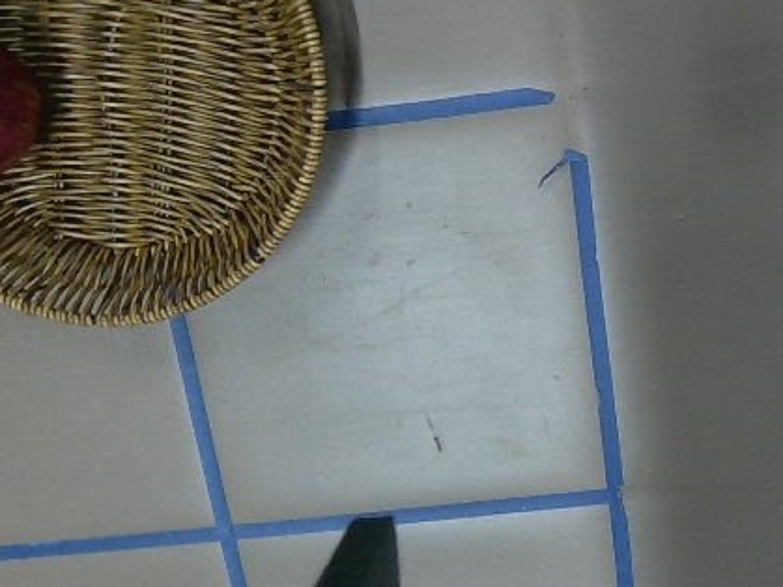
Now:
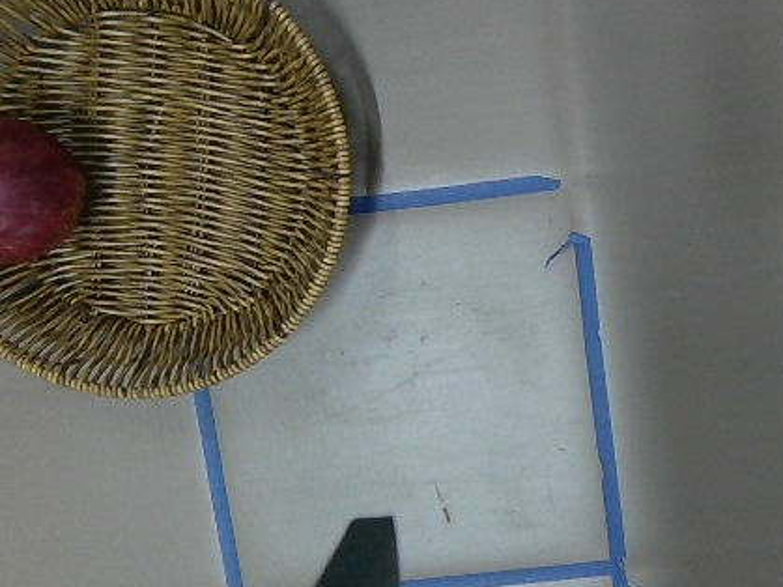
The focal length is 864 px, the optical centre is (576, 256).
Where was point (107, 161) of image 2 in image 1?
[64, 73]
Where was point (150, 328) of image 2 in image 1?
[119, 252]
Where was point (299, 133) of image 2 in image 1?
[270, 41]
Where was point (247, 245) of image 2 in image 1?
[219, 164]
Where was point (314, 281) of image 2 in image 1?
[291, 202]
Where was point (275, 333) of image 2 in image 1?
[251, 258]
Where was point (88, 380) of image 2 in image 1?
[55, 307]
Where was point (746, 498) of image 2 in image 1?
[749, 426]
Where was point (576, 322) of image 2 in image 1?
[572, 245]
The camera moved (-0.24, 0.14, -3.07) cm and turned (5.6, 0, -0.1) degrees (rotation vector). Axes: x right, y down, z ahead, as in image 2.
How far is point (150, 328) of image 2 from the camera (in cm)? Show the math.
In image 1: (119, 252)
Lens distortion: small
Corrected for the turn = (119, 252) rotated by (-5.6, 0, 0.1) degrees = (117, 336)
Disparity in x = 117 - 150 = -33 px
Pixels from centre = 117 - 576 = -459 px
Depth = (focal length * move right - pixels from centre * move ahead) / disparity = (864 * (-0.24) - (-459) * (-3.07)) / (-33) = (-207.36 - 1409.13) / (-33) = -1616.49 / (-33) = 49.0 cm
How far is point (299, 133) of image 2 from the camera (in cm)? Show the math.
In image 1: (270, 41)
Lens distortion: small
Corrected for the turn = (270, 41) rotated by (-5.6, 0, 0.1) degrees = (276, 128)
Disparity in x = 276 - 299 = -23 px
Pixels from centre = 276 - 576 = -300 px
Depth = (focal length * move right - pixels from centre * move ahead) / disparity = (864 * (-0.24) - (-300) * (-3.07)) / (-23) = (-207.36 - 921) / (-23) = -1128.36 / (-23) = 49.1 cm
